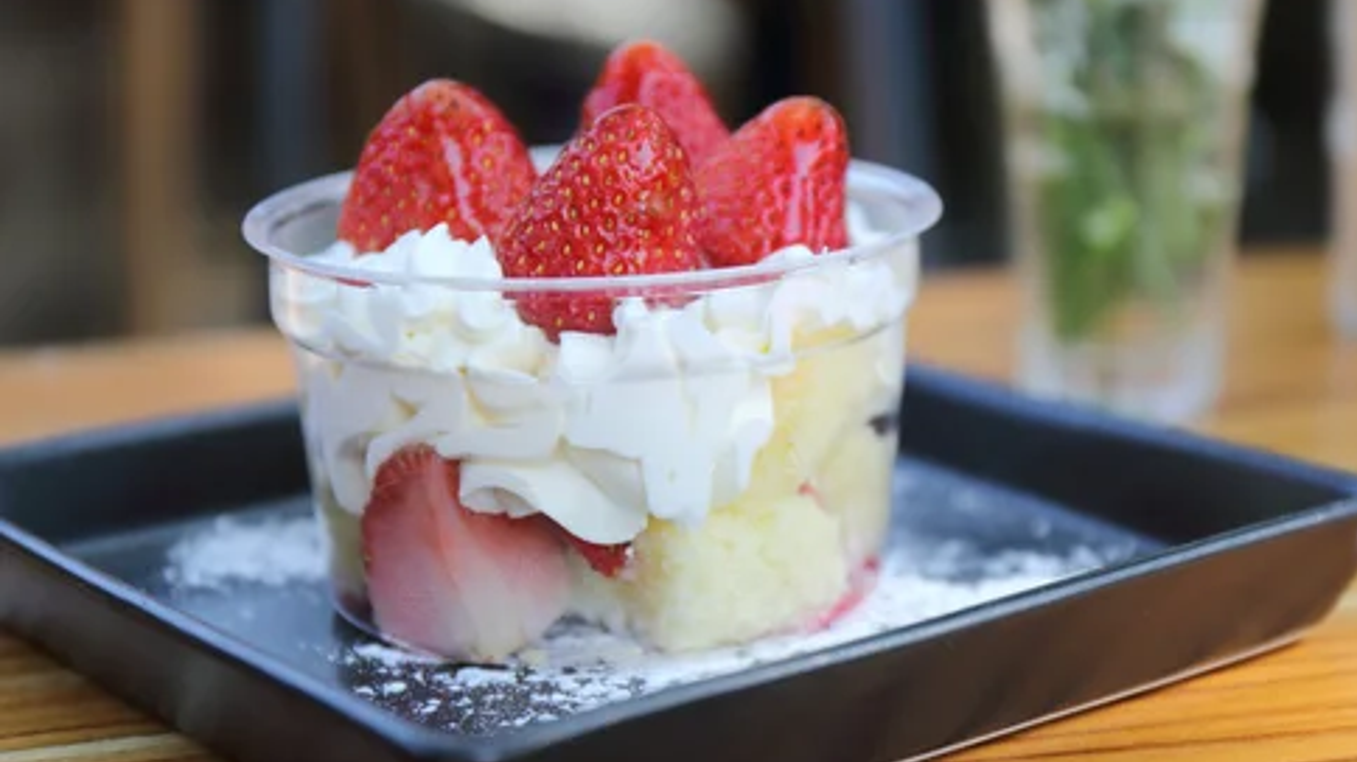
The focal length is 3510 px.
the glass vase distance from lens = 70 centimetres.
depth reading for the dessert in plastic cup = 51 centimetres.
the point at [343, 452] camera distance = 54 centimetres.
distance from camera to the point at [419, 256] = 53 centimetres.
the dessert in plastic cup at [598, 368] distance from the glass vase at [1125, 177] = 21 centimetres.
camera depth of the point at [649, 642] = 53 centimetres.
the point at [643, 533] depth value = 52 centimetres.
